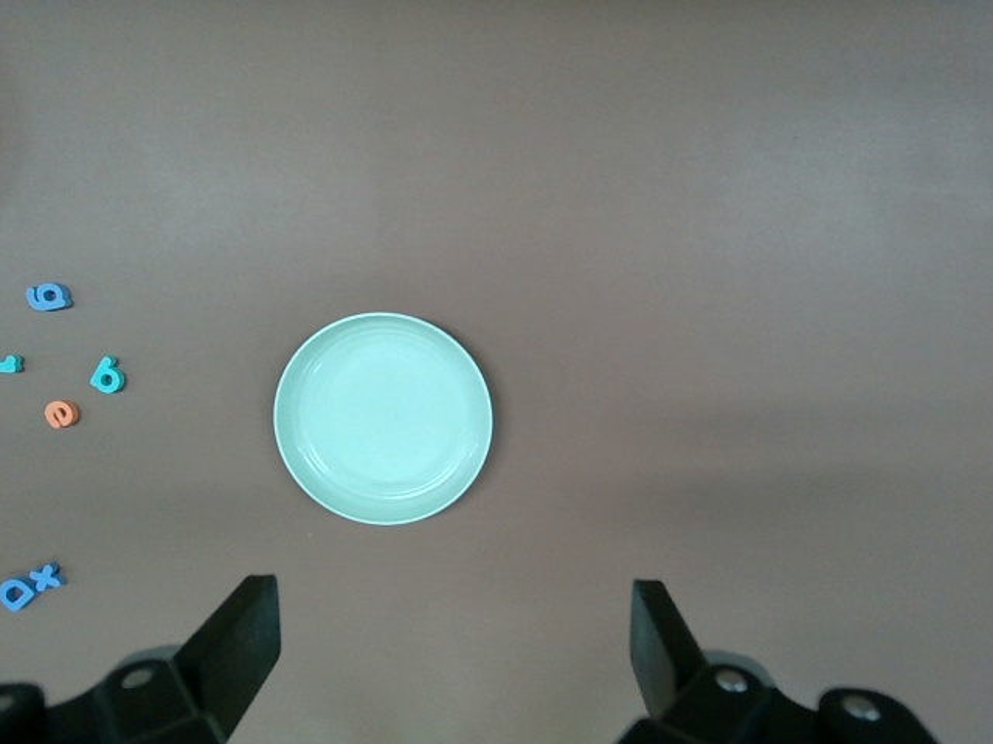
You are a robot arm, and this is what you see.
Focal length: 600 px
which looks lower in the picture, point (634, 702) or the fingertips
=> Point (634, 702)
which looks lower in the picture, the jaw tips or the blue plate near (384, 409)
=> The jaw tips
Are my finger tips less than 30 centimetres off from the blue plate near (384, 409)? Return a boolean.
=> False
